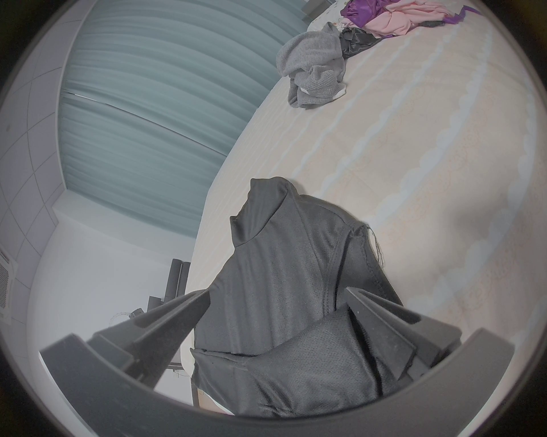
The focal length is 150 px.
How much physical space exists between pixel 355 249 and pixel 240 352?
23.9 centimetres

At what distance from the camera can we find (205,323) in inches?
13.49

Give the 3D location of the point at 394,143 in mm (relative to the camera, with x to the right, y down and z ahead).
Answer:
(121, -75, 111)

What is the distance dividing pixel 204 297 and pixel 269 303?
11.9 cm

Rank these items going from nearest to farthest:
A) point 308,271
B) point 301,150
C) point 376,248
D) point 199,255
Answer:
point 376,248 < point 308,271 < point 301,150 < point 199,255

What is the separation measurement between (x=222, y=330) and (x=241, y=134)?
1147mm

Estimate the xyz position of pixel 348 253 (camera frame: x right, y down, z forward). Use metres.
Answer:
(0.066, 0.031, 0.121)

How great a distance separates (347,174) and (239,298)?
254 mm

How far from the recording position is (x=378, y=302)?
63 mm

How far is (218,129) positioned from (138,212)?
71.99 inches

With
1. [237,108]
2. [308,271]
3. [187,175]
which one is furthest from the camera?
[187,175]

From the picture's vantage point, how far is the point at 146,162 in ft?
4.46

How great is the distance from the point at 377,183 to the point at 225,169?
3.201ft

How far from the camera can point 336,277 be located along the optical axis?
0.393 feet

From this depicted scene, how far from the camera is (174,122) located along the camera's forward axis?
44.59 inches

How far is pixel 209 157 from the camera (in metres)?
1.49

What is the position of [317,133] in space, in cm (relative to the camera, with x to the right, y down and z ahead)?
(7.4, -14.3, 22.1)

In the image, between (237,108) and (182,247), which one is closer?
(237,108)

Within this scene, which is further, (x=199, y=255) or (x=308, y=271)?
(x=199, y=255)

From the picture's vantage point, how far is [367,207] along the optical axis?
122 millimetres

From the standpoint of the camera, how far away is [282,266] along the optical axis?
18.2cm

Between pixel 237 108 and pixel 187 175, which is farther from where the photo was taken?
pixel 187 175

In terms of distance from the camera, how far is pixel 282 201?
0.727ft
